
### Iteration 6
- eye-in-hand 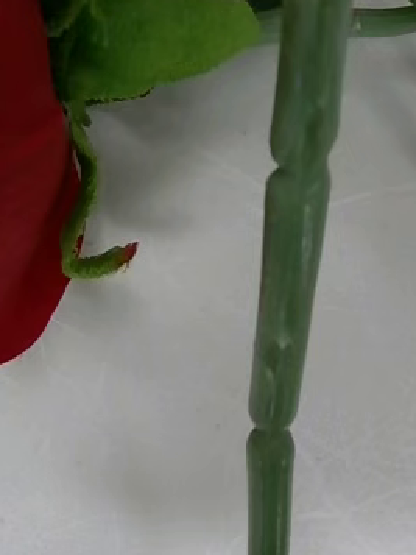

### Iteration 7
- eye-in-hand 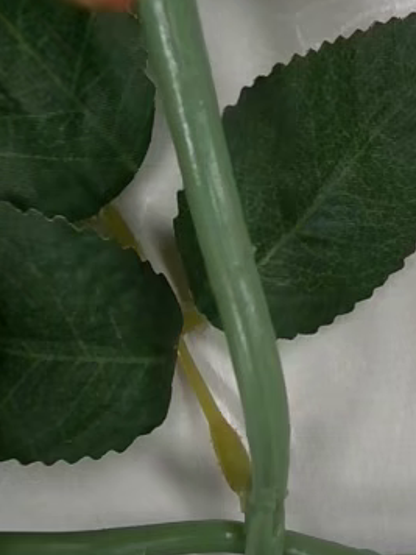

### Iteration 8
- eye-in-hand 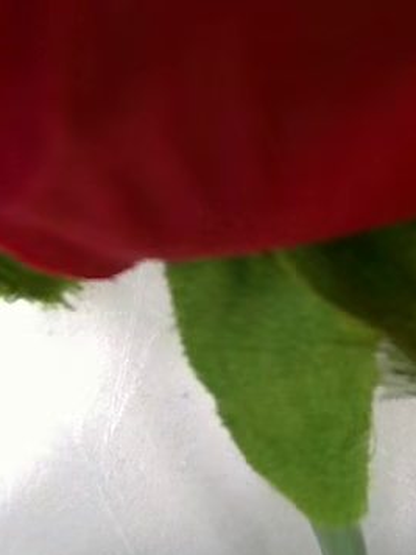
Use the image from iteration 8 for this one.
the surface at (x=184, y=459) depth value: 92 mm
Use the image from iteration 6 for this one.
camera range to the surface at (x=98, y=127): 126 mm
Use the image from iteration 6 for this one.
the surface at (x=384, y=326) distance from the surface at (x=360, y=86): 53 mm
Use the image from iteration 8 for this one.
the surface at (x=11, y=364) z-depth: 90 mm
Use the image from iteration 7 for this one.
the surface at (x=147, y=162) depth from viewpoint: 92 mm
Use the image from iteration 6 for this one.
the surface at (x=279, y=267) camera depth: 134 mm
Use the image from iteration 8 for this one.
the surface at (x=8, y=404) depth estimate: 92 mm
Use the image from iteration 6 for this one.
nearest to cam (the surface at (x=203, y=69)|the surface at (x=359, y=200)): The surface at (x=203, y=69)
